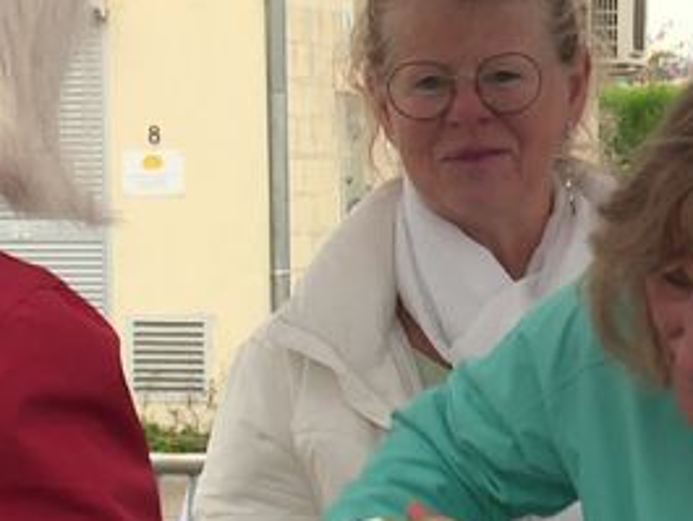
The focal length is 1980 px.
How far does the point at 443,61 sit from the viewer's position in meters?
2.53

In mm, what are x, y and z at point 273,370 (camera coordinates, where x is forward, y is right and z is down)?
(2428, -90, 135)

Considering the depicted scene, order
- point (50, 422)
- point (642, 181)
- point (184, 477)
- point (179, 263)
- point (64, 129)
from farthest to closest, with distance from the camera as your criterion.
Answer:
point (179, 263) > point (184, 477) > point (642, 181) > point (64, 129) > point (50, 422)

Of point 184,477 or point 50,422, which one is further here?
point 184,477

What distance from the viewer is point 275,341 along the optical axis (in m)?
2.42

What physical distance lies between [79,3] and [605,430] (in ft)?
2.34

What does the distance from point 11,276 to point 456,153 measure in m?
1.37

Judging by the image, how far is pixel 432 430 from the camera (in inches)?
78.8

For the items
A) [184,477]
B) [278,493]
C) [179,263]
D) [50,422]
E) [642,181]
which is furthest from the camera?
[179,263]

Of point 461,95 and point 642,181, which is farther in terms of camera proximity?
point 461,95

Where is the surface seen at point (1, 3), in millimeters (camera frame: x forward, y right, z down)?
(1300, -226, -167)

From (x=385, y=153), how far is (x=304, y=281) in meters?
0.39

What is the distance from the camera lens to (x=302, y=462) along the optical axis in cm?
238

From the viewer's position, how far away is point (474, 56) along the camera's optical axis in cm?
253

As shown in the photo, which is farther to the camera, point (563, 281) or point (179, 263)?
point (179, 263)

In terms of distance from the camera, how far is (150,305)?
27.1 ft

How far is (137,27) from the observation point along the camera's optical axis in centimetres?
1033

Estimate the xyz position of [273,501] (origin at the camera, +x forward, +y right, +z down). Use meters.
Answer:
(2.39, -0.09, 0.29)

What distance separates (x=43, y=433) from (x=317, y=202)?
3.31 meters

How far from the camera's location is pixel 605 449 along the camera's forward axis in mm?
1849

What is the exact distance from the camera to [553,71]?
258 centimetres

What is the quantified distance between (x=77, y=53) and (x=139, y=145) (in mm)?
7506

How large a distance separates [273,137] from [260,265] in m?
3.53
